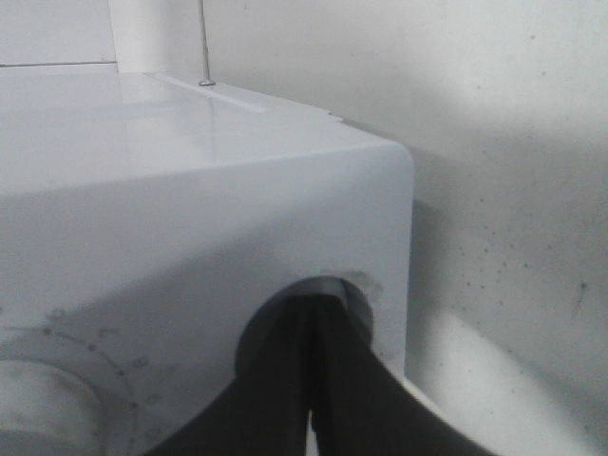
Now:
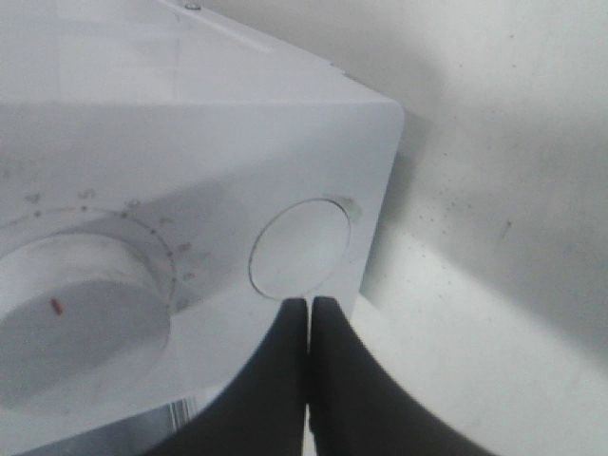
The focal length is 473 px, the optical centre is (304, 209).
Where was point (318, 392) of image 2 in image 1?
on the gripper
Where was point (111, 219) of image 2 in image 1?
[31, 340]
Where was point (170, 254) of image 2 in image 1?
[121, 373]
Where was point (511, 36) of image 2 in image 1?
[533, 36]
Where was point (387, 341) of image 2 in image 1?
hidden
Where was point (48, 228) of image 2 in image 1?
out of view
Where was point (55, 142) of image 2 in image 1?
out of view
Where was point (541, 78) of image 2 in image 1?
[583, 80]
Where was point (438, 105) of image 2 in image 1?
[462, 141]
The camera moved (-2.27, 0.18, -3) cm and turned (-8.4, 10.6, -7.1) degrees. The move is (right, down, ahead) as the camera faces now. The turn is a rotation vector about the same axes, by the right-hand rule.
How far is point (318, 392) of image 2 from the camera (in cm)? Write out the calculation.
Match in image 1: it moves with the camera, so can't triangulate
Estimated depth ≈ 9.5 cm
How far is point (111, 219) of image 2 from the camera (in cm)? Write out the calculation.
Match in image 1: (31, 340)
Lens distortion: small
With the camera's turn undone = (31, 340) rotated by (8.4, -10.6, 7.1) degrees = (-104, 237)
Shift in x = -104 - 111 = -215 px
Pixels from centre = -104 - 304 = -408 px
Depth = (focal length × move right - pixels from centre × move ahead) / shift = (473 × (-2.27) - (-408) × (-3)) / (-215) = (-1073.71 - 1224) / (-215) = -2297.71 / (-215) = 10.7 cm
